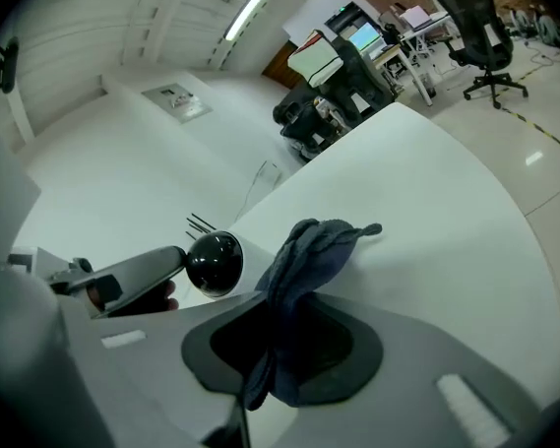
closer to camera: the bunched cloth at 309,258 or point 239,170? The bunched cloth at 309,258.
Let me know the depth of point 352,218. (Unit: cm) Roughly 15.4 centimeters.
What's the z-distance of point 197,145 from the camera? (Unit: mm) Roughly 1037 millimeters.
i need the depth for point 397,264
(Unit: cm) Roughly 9.1 centimeters.
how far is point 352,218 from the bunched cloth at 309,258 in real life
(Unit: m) Roughly 0.088 meters.
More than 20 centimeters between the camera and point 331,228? No.
